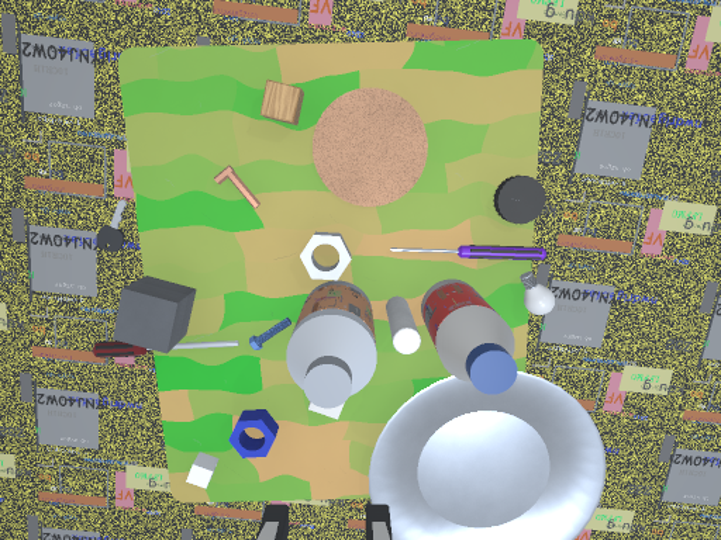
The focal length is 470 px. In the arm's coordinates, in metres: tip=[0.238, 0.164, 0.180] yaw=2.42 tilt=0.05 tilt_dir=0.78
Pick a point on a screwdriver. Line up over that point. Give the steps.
Screwdriver: pixel (487, 252)
Going straight down, the gripper lands at: (339, 376)
Offset right in the picture ≈ 0.126 m
Offset up in the picture ≈ 0.054 m
Picture right, in the arm's axes = (cos(yaw), sin(yaw)) = (cos(2.42), sin(2.42)) = (-0.751, 0.661)
Picture up, in the arm's axes = (-sin(yaw), cos(yaw)) = (-0.661, -0.751)
Move = offset right * picture right + offset up * picture up = 0.126 * (-0.751, 0.661) + 0.054 * (-0.661, -0.751) = (-0.130, 0.043) m
Goal = tip + move = (0.238, 0.164) + (-0.130, 0.043) = (0.108, 0.207) m
Length of the move = sqrt((-0.130)^2 + 0.043^2) = 0.137 m
Lined up before moving (within 0.02 m)? 0.137 >= 0.02, so no
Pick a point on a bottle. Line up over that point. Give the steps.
Bottle: pixel (333, 343)
Going straight down, the gripper lands at: (339, 376)
Offset right in the picture ≈ -0.005 m
Offset up in the picture ≈ 0.012 m
Picture right, in the arm's axes = (cos(yaw), sin(yaw)) = (cos(2.42), sin(2.42)) = (-0.751, 0.661)
Picture up, in the arm's axes = (-sin(yaw), cos(yaw)) = (-0.661, -0.751)
Move = offset right * picture right + offset up * picture up = -0.005 * (-0.751, 0.661) + 0.012 * (-0.661, -0.751) = (-0.004, -0.012) m
Goal = tip + move = (0.238, 0.164) + (-0.004, -0.012) = (0.234, 0.152) m
Length of the move = sqrt((-0.004)^2 + (-0.012)^2) = 0.013 m
Lined up before moving (within 0.02 m)? 0.013 < 0.02, so yes
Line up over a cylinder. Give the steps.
Cylinder: pixel (402, 326)
Going straight down, the gripper lands at: (339, 376)
Offset right in the picture ≈ 0.045 m
Offset up in the picture ≈ 0.010 m
Picture right, in the arm's axes = (cos(yaw), sin(yaw)) = (cos(2.42), sin(2.42)) = (-0.751, 0.661)
Picture up, in the arm's axes = (-sin(yaw), cos(yaw)) = (-0.661, -0.751)
Move = offset right * picture right + offset up * picture up = 0.045 * (-0.751, 0.661) + 0.010 * (-0.661, -0.751) = (-0.040, 0.022) m
Goal = tip + move = (0.238, 0.164) + (-0.040, 0.022) = (0.198, 0.186) m
Length of the move = sqrt((-0.040)^2 + 0.022^2) = 0.046 m
Lined up before moving (within 0.02 m)? 0.046 >= 0.02, so no
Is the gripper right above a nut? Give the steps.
Nut: pixel (320, 269)
Going straight down, the gripper lands at: (339, 376)
Offset right in the picture ≈ -0.021 m
Offset up in the picture ≈ 0.039 m
Picture right, in the arm's axes = (cos(yaw), sin(yaw)) = (cos(2.42), sin(2.42)) = (-0.751, 0.661)
Picture up, in the arm's axes = (-sin(yaw), cos(yaw)) = (-0.661, -0.751)
Move = offset right * picture right + offset up * picture up = -0.021 * (-0.751, 0.661) + 0.039 * (-0.661, -0.751) = (-0.010, -0.043) m
Goal = tip + move = (0.238, 0.164) + (-0.010, -0.043) = (0.228, 0.121) m
Length of the move = sqrt((-0.010)^2 + (-0.043)^2) = 0.044 m
Lined up (within 0.02 m)? 0.044 >= 0.02, so no
